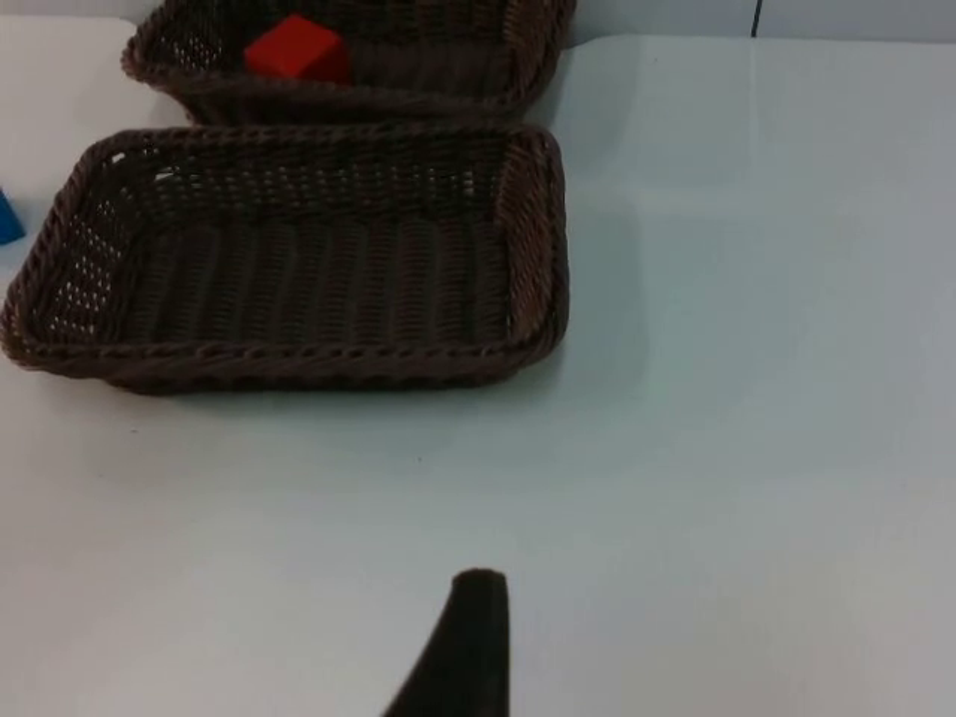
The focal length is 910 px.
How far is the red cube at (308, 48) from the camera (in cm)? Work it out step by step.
Actual size: about 6.5 cm
Opposite edges: (250, 43), (347, 52)
Size in pixels = sqrt((347 - 250)^2 + (52 - 43)^2) = 97 px
Distance from the camera = focal length * actual size / size in pixels = 910 * 6.5 / 97 = 61.0 cm
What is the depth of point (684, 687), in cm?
39.2
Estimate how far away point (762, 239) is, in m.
0.57
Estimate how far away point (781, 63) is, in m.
0.69
